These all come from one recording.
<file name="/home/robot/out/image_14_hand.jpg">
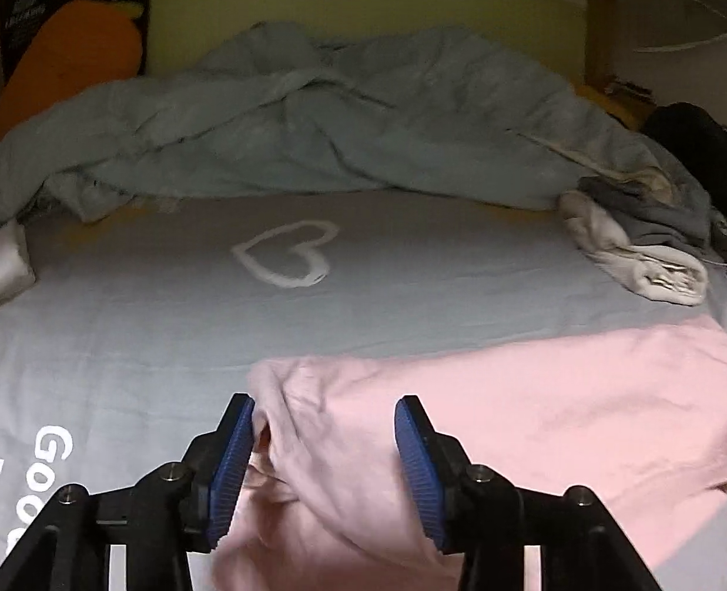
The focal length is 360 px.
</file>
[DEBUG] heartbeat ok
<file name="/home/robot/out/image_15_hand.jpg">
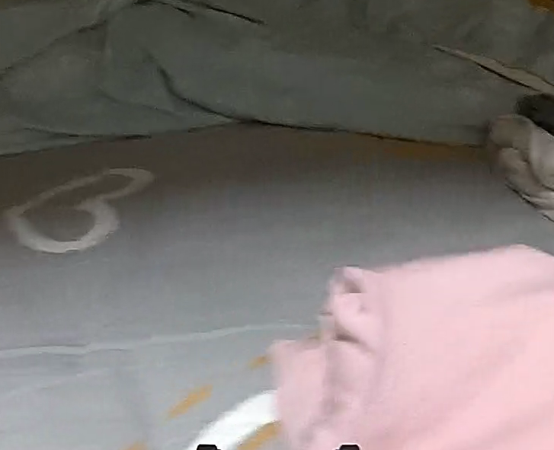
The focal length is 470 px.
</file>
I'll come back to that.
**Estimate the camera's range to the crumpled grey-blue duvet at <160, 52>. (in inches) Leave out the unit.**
19.1

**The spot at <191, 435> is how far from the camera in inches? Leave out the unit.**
6.0

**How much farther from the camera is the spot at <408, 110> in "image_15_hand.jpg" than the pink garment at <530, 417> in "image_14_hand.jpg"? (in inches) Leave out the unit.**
10.9

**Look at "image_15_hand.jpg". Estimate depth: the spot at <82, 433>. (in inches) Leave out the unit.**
6.0

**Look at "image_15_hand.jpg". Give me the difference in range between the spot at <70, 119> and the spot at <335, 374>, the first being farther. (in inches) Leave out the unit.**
13.0

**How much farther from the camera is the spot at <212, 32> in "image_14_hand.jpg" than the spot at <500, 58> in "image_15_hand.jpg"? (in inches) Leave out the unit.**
6.3

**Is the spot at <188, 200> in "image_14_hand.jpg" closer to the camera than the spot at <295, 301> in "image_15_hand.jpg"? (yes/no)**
No.

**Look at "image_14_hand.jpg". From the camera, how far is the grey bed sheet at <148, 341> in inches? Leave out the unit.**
9.3

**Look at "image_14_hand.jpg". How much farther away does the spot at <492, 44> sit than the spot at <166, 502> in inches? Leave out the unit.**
25.2

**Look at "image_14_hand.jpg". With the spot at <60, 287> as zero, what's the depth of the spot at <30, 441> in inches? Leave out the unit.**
-5.4

